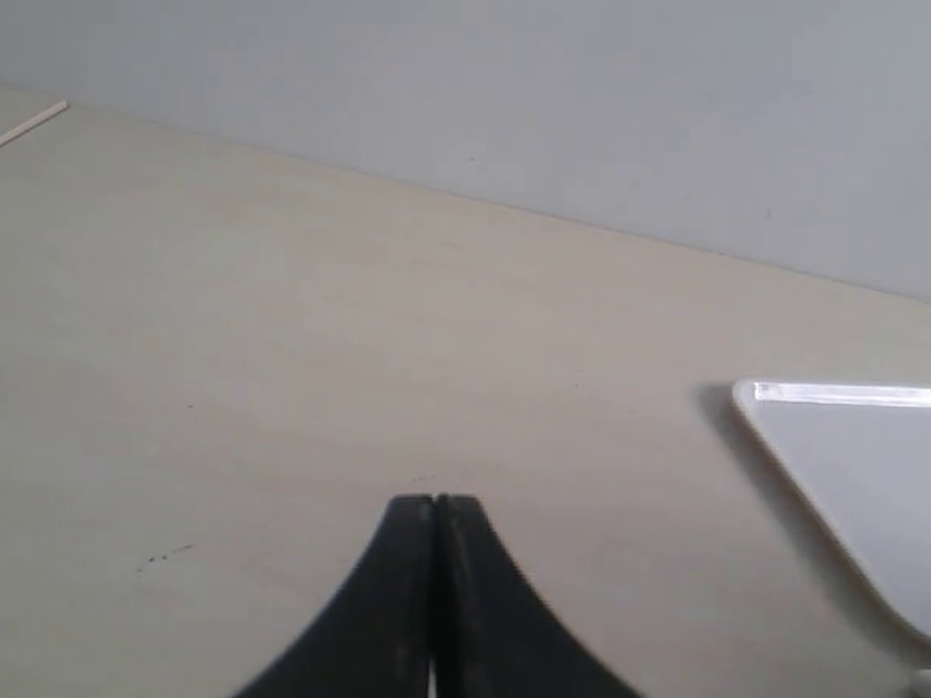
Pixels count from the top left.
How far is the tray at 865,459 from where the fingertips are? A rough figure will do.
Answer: 42cm
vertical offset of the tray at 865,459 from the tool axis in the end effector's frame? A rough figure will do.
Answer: down: 15cm
